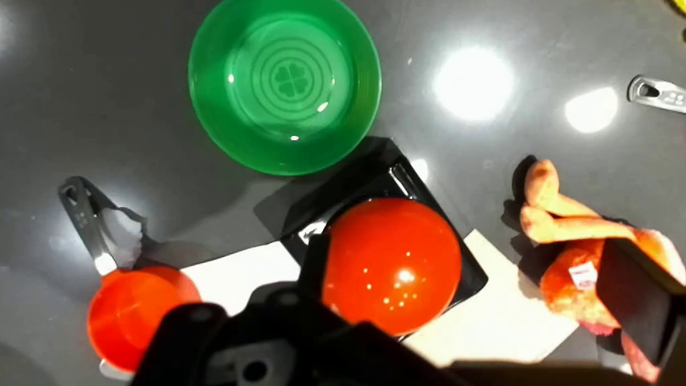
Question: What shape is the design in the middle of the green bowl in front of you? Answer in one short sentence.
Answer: It is a four-leaf clover.

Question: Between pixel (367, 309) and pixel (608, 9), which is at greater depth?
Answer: pixel (608, 9)

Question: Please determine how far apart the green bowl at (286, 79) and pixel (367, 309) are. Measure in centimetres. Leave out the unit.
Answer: 17.3

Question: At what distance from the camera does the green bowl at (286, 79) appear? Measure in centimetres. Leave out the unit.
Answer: 35.7

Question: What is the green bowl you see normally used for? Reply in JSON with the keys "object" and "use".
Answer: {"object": "green bowl", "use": "holding or serving food"}

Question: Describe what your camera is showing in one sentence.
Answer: A shiny grey surface holds a green bowl, a glossy red-orange dome on a black object, a red cup with a dark handle, pale flat sheets and an orange soft toy, with black gripper parts at the bottom edge.

